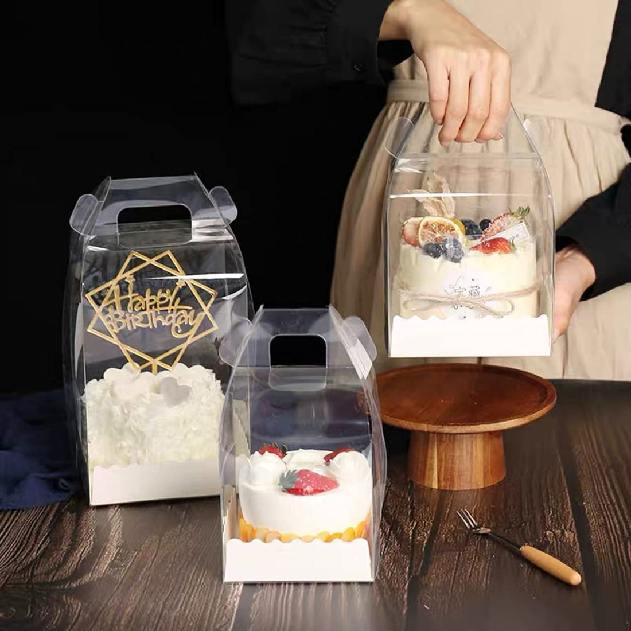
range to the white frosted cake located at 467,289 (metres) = 1.5
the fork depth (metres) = 1.3
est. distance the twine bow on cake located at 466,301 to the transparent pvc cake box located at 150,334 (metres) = 0.3
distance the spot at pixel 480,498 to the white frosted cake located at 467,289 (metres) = 0.2
